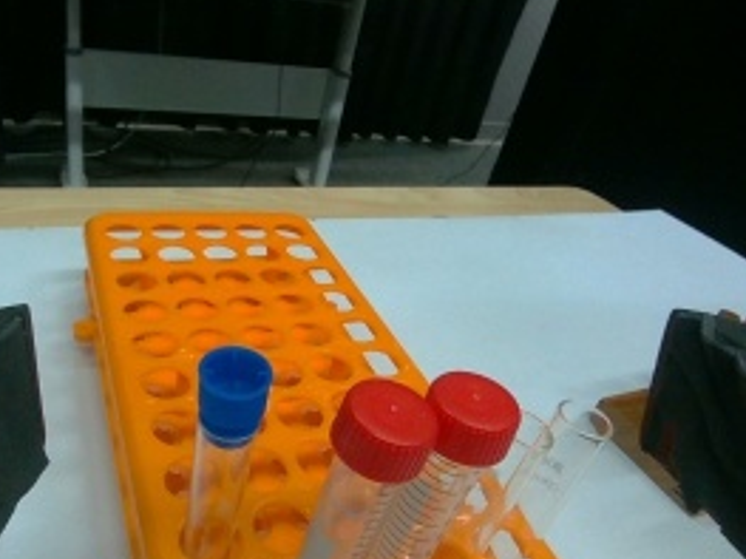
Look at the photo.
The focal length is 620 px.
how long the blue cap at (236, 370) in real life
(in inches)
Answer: 0.9 inches.
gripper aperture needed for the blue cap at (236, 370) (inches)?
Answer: 0.5 inches.
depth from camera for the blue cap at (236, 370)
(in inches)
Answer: 5.4 inches.
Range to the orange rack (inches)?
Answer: 11.4 inches.
